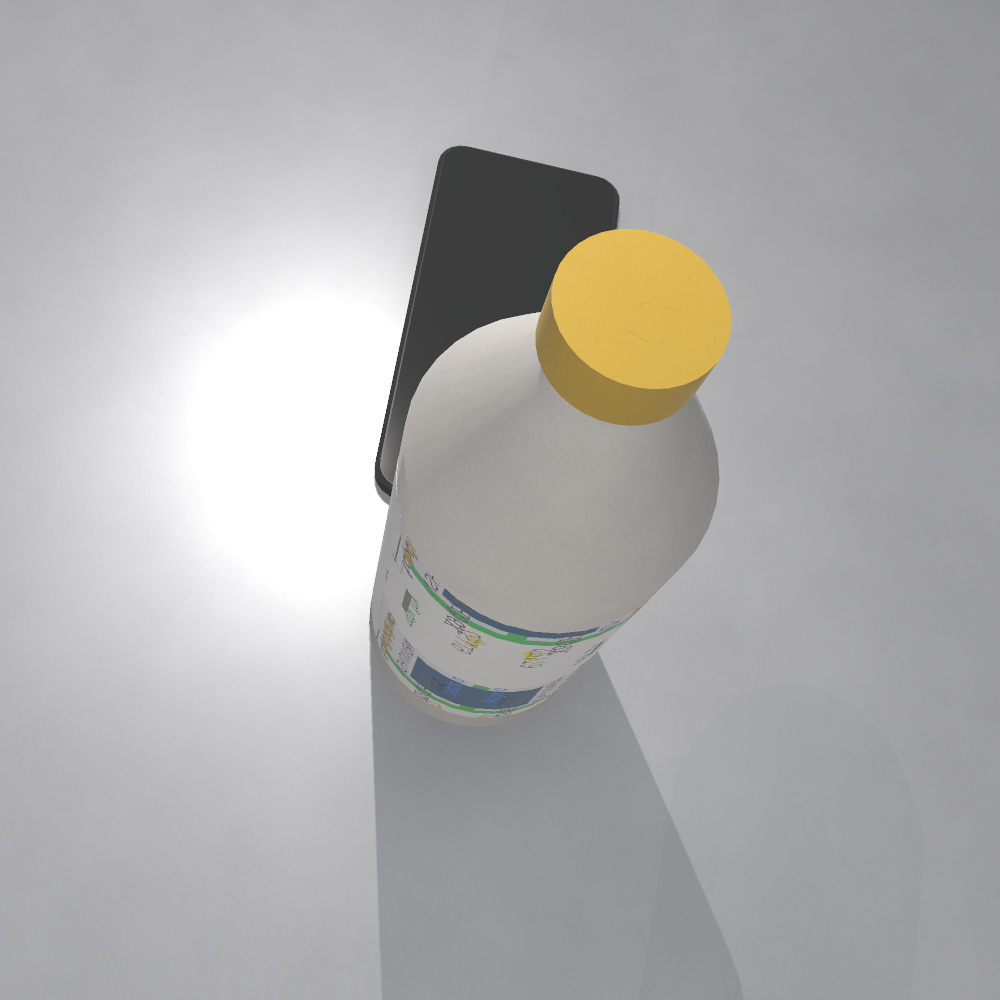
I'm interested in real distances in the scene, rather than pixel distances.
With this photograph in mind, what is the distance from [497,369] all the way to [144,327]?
8.09 inches

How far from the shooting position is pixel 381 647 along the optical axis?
31.4 cm

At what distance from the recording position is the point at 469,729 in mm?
328

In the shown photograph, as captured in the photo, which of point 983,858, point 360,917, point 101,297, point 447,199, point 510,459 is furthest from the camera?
point 447,199

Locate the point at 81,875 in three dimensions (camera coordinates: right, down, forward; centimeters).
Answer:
(-11.6, 10.4, 29.4)

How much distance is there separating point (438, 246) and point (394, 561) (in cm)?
16.7

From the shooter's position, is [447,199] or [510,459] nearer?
[510,459]

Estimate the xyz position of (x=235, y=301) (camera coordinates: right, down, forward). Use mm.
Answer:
(-92, -69, 370)

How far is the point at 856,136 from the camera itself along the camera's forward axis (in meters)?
0.449

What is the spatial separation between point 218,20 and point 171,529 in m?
0.212

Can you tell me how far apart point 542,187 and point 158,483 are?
0.586 feet

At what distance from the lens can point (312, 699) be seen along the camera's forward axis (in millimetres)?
323

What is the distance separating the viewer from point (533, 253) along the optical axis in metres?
0.389

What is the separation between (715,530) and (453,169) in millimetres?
165

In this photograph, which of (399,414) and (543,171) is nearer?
(399,414)

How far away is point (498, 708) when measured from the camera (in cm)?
30.2

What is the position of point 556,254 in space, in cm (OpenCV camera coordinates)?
(2.1, -9.0, 39.0)

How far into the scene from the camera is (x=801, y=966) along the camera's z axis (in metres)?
0.317

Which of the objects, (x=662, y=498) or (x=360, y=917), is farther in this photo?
(x=360, y=917)

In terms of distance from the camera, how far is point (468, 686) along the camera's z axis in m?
0.280

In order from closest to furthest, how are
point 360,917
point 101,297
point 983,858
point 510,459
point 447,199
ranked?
point 510,459 → point 360,917 → point 983,858 → point 101,297 → point 447,199

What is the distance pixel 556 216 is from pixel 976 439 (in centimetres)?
17.9

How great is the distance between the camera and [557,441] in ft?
0.615
